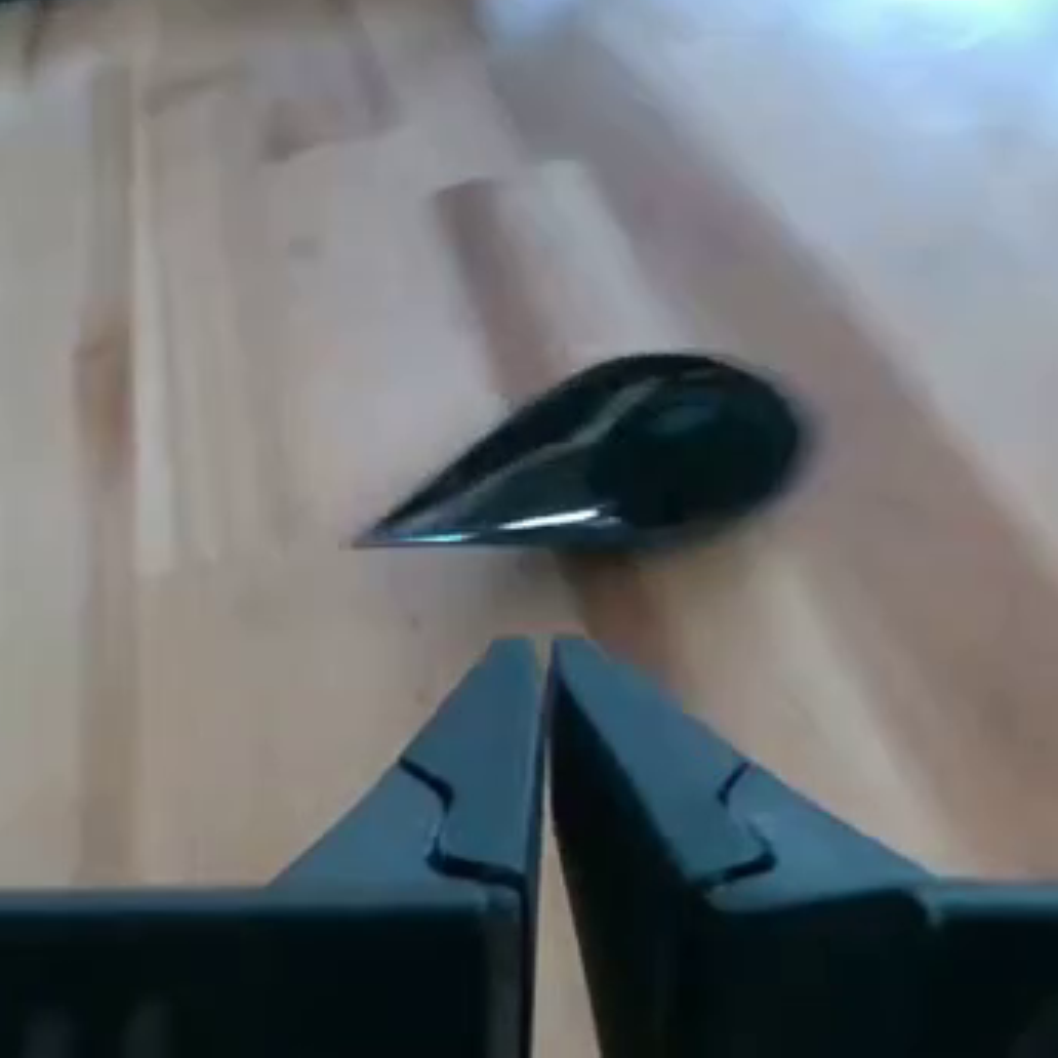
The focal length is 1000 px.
### Quick one: depth of the glossy black teardrop plate @ 653,447 in inches?
~7.6 inches

### Roughly how long would you say the glossy black teardrop plate @ 653,447 is in inches?
~2.8 inches

